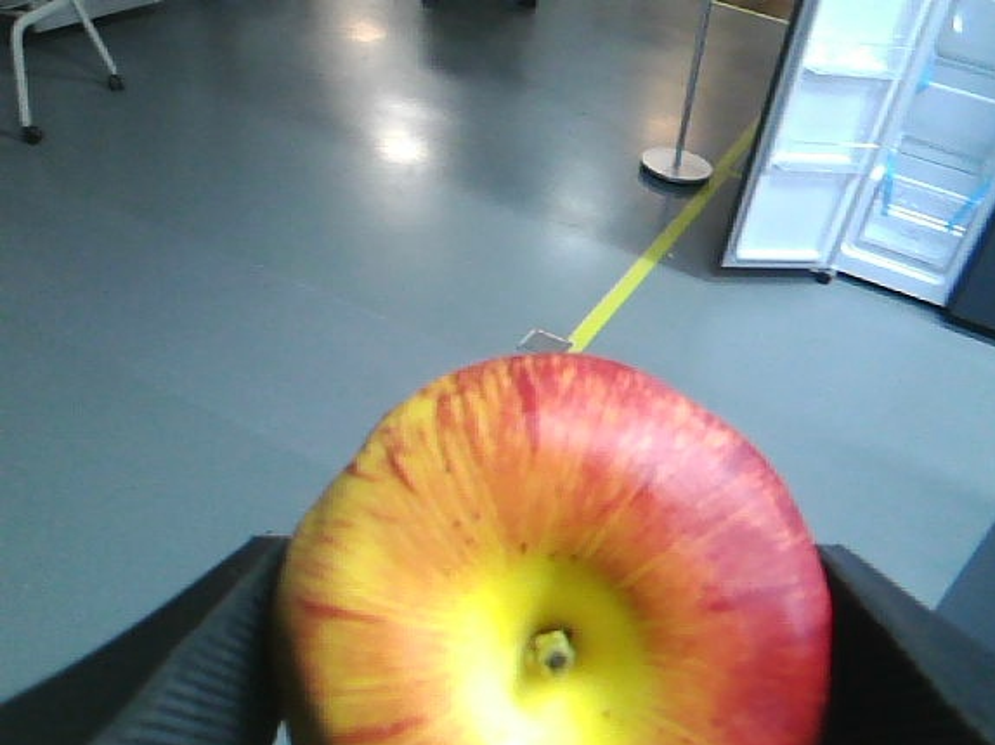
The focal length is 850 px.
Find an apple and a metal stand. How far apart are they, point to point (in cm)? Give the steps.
Apple: pixel (552, 602), depth ≈ 10.4 cm
Metal stand: pixel (668, 163), depth ≈ 319.3 cm
Gap across the image ≈ 96.6 cm
Depth gap = 319.3 − 10.4 = 308.9 cm
Straight-line distance = √(gap across the image² + depth gap²) = √(96.6² + 308.9²) = 323.7 cm
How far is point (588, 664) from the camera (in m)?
0.102
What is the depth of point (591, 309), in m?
2.396
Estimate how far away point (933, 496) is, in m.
1.985
